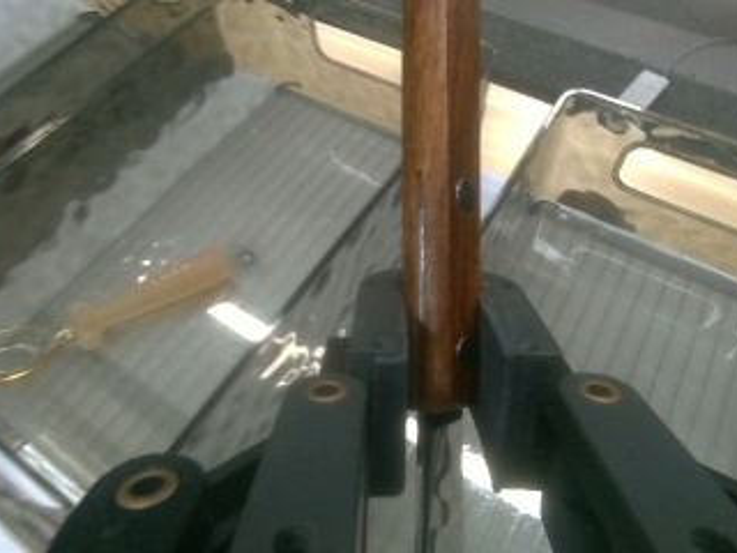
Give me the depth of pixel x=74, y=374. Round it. 25 centimeters.
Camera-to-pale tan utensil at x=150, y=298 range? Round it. 25 centimeters.
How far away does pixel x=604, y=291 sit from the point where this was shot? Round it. 25 centimeters.
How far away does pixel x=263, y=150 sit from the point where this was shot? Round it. 32 centimeters.
